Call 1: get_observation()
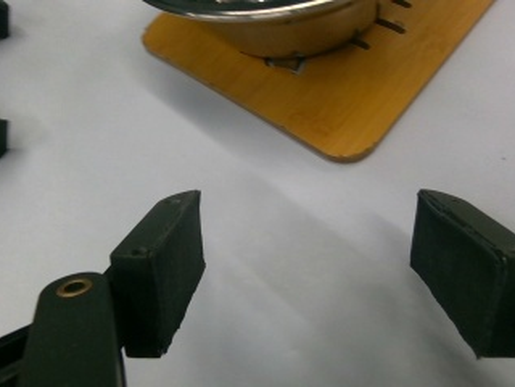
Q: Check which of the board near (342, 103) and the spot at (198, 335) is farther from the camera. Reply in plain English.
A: Between the board near (342, 103) and the spot at (198, 335), the more distant from the lens is the board near (342, 103).
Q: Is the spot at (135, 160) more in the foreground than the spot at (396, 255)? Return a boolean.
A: false
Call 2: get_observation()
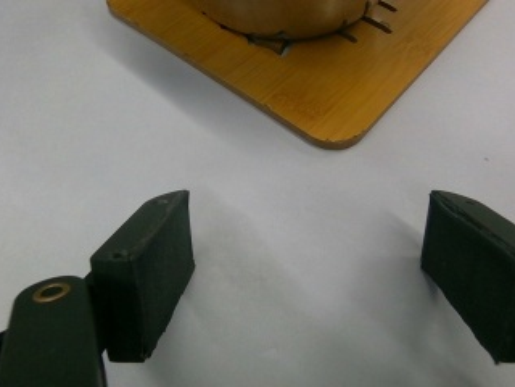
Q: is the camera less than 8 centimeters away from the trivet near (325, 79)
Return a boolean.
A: false
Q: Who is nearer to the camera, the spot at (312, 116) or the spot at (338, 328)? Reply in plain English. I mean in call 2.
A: Of the spot at (312, 116) and the spot at (338, 328), the shallower in depth is the spot at (338, 328).
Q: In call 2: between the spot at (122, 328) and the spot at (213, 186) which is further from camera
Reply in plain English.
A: Ranking the spot at (122, 328) and the spot at (213, 186) by depth, the farther comes out as the spot at (213, 186).
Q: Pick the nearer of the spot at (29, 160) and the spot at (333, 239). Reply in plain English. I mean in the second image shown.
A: Weighing the spot at (29, 160) against the spot at (333, 239) for camera distance, the nearer is the spot at (333, 239).
